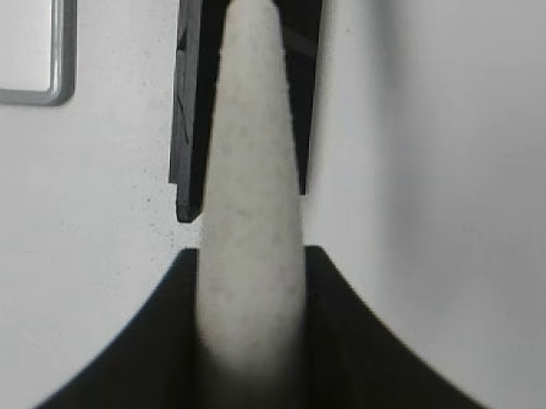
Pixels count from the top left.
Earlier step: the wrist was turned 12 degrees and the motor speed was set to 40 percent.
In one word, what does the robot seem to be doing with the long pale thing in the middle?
Holding
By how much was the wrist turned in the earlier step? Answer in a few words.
12 degrees
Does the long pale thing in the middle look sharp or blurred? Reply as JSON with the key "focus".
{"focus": "blurred"}
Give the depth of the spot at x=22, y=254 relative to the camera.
About 0.356 meters.
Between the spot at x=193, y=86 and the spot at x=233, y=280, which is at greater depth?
The spot at x=193, y=86.
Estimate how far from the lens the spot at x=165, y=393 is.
About 0.072 meters.
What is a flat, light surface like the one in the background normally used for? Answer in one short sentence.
It is normally used for resting things on.
